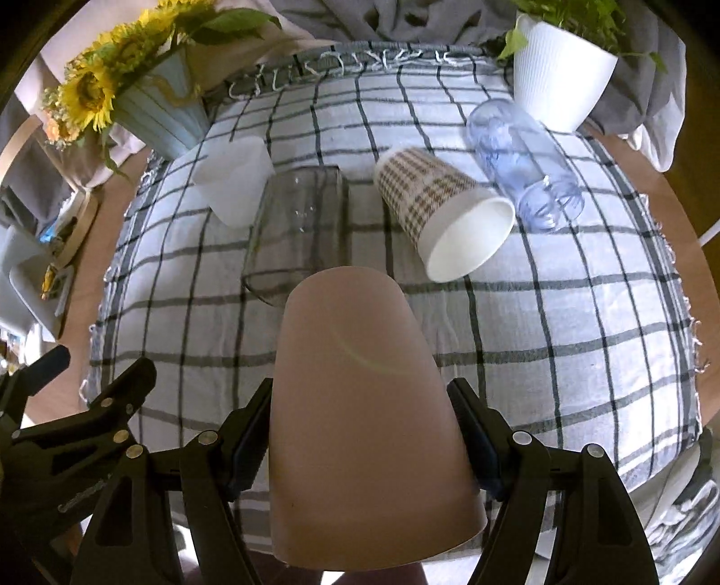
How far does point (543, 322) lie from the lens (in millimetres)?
174

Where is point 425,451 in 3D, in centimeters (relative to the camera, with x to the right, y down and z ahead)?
(1.7, 4.0, 7.0)

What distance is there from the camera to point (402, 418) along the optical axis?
77 millimetres

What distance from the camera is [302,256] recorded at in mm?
152

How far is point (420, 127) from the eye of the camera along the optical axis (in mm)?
255

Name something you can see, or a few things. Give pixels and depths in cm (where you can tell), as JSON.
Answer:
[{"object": "bluish clear cup", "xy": [522, 162]}, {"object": "checked cloth", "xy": [563, 360], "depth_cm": 16.3}, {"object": "white plant pot", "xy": [563, 72]}, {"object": "houndstooth paper cup", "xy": [443, 212], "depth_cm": 14.1}, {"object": "pink cup", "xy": [360, 428], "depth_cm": 7.4}]

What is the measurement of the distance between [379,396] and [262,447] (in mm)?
46

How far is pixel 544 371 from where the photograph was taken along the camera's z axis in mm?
163

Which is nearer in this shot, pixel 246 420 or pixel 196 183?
pixel 246 420

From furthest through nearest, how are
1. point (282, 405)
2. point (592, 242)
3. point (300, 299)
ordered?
point (592, 242) → point (300, 299) → point (282, 405)

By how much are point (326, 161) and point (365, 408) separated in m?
0.249

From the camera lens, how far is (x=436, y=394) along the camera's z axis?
0.089 meters

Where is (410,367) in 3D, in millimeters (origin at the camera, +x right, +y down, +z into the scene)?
(16, 20, 92)

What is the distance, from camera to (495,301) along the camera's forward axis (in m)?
0.184

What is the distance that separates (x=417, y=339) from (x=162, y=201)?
364mm

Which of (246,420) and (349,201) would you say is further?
(349,201)

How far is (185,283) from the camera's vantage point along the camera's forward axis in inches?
8.72

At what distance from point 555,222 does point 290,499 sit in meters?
0.260
